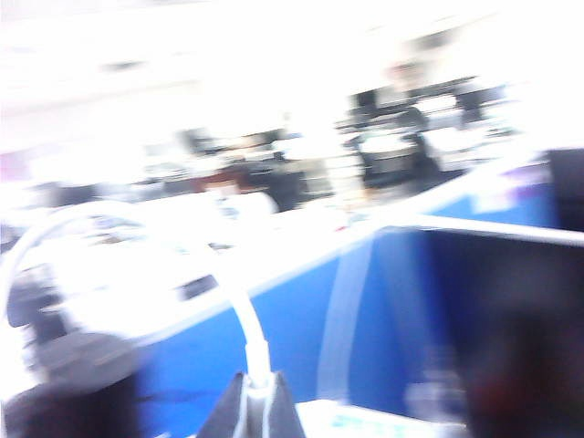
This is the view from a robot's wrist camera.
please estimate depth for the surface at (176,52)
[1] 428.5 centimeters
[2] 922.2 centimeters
[1] 428.5 centimeters
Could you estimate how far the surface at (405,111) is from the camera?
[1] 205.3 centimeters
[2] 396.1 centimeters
[2] 396.1 centimeters
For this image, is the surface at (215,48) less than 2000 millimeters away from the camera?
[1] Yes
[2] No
[2] No
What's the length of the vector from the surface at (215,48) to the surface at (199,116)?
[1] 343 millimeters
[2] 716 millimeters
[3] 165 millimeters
[2] 716 millimeters
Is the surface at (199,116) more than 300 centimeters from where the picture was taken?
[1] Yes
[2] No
[1] Yes
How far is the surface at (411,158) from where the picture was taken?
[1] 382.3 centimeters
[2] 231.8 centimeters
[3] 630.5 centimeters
[1] 382.3 centimeters
